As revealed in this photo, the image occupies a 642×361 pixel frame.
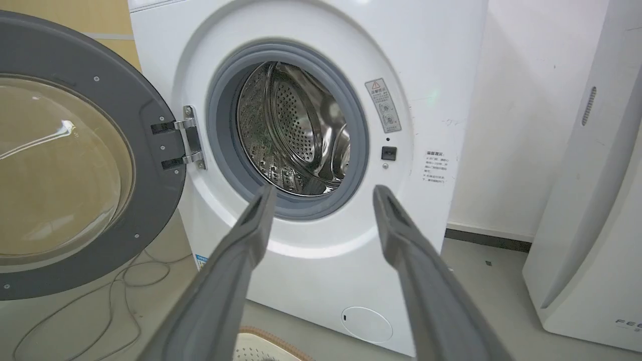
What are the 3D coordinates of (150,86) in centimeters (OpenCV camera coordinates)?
(-31.0, -16.7, 43.9)

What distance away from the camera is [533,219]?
0.781 metres

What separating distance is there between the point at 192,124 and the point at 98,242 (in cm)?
28.7

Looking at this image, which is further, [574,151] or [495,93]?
[495,93]

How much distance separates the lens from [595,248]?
0.459 meters

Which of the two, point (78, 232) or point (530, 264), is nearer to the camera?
point (78, 232)

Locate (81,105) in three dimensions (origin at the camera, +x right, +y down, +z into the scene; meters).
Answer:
(-0.378, -0.115, 0.371)

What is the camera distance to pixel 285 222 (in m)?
0.526

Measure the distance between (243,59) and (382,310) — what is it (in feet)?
1.790

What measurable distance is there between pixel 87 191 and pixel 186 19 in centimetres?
32.6

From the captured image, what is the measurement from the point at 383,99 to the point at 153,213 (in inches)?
19.50

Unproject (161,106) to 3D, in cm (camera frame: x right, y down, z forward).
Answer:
(-30.0, -13.5, 45.6)

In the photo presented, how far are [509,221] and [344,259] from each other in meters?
0.677

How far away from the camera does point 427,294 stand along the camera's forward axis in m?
0.065

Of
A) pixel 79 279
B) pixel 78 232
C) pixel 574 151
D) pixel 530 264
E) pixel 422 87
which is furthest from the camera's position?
pixel 530 264

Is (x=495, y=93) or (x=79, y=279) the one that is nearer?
(x=79, y=279)

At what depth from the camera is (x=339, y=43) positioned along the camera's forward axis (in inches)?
13.76

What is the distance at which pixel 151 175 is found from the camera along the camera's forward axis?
1.553 ft

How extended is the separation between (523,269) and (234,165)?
0.875 meters

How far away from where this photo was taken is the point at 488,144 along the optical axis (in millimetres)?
753

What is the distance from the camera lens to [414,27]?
29.6cm

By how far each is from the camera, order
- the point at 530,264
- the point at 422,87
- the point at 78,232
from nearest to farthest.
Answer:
the point at 422,87 → the point at 78,232 → the point at 530,264

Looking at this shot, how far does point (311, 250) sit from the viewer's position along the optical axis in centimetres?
52.0
